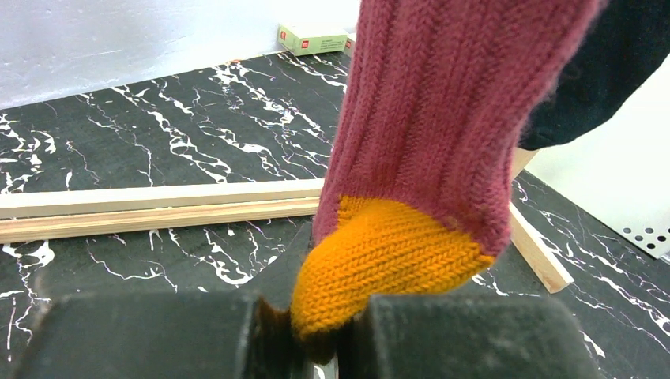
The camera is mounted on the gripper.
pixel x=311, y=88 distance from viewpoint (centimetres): 52.3
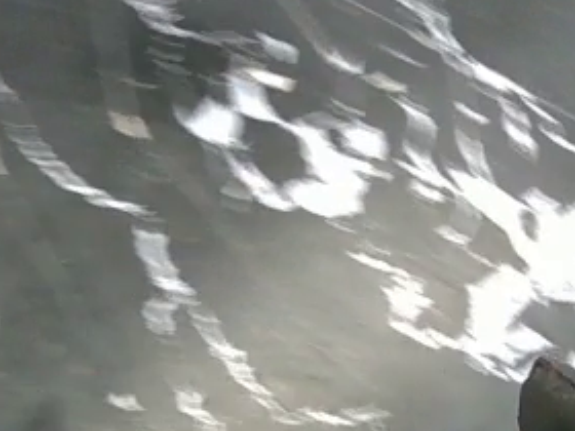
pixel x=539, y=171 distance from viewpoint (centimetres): 20.4
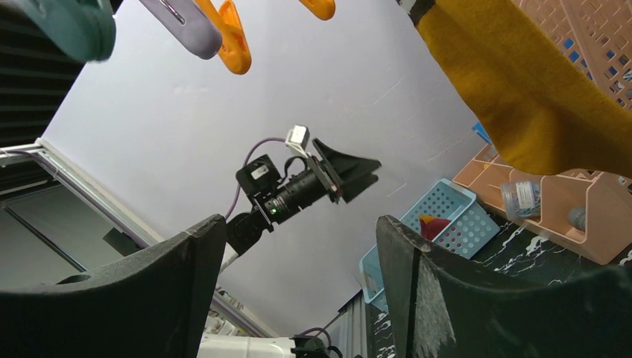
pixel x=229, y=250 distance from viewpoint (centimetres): 53.8
